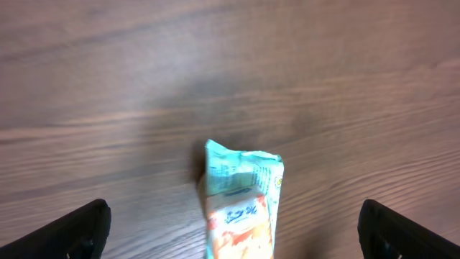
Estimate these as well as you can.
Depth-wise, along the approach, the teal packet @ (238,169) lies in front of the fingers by 10.7 centimetres.
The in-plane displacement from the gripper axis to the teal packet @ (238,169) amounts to 0.8 centimetres right and 5.5 centimetres down.
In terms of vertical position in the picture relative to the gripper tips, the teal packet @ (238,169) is further up.
